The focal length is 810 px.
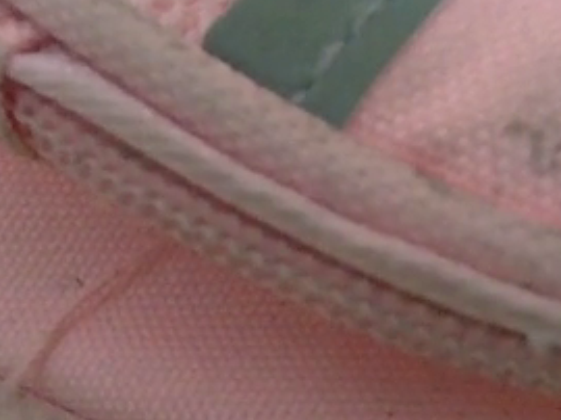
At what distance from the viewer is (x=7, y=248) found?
6.5 cm

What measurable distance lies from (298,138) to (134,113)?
11 millimetres

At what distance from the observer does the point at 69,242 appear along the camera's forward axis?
64 mm

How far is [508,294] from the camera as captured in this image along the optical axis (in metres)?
0.052

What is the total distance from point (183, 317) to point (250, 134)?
0.018 meters

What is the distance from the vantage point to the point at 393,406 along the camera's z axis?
0.061 meters

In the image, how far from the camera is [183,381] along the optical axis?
0.063 meters

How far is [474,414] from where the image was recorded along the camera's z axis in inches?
2.36

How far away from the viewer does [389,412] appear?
61mm

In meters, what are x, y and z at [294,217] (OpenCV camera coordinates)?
(0.001, 0.001, 0.053)

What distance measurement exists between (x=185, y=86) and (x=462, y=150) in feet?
0.074

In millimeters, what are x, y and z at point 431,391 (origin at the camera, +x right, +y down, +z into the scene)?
(11, 14, 60)

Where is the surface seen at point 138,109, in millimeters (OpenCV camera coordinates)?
(-9, -6, 53)

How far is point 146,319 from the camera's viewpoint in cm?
6.3

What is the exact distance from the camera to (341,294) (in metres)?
0.054

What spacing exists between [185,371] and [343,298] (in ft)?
0.053

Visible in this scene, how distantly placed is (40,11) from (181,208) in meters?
0.015
